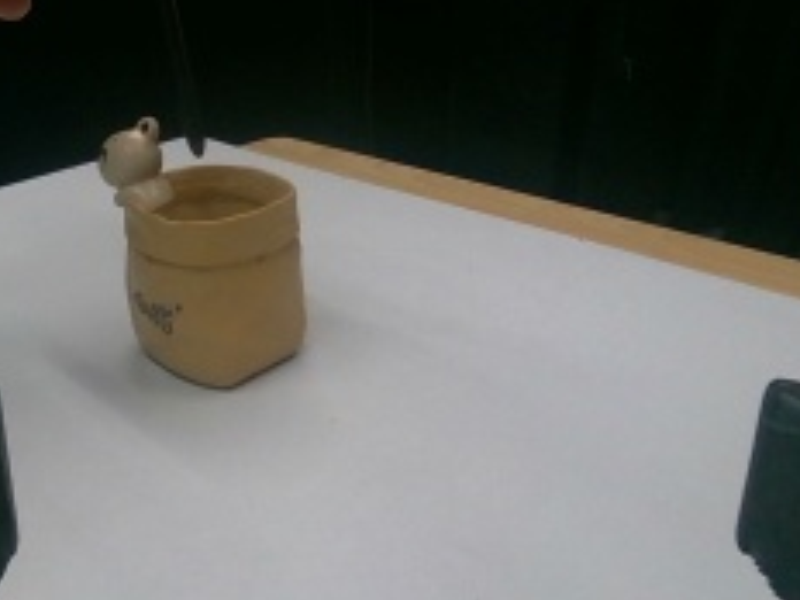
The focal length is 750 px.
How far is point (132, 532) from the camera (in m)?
0.26
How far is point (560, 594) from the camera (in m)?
0.22
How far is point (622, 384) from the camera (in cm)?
31.8
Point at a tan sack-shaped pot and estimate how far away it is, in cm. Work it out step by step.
Location: (218, 308)
Opposite edges: (128, 279), (297, 272)
Apparent size = √((297 - 128)² + (279 - 272)²) = 169 px
Physical size ≈ 7.4 cm
Depth = focal length · physical size / apparent size = 750 · 7.4 / 169 = 32.8 cm
